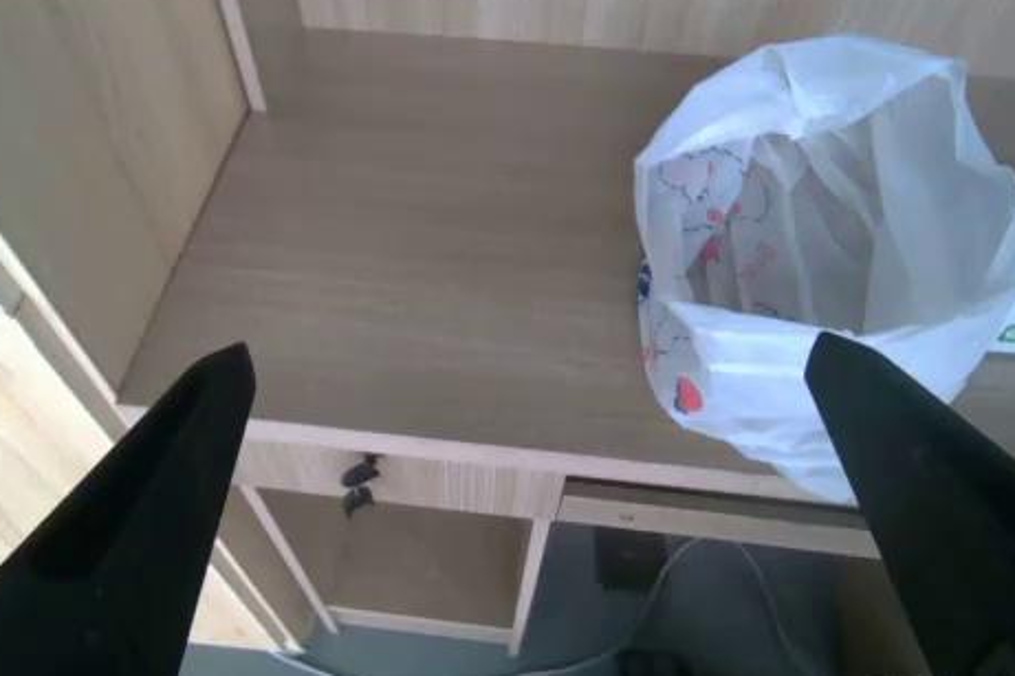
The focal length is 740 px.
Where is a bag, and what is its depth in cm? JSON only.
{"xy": [837, 227], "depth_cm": 58.2}
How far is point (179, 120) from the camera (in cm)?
55.6
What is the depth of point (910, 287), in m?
0.49
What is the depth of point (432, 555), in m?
1.06
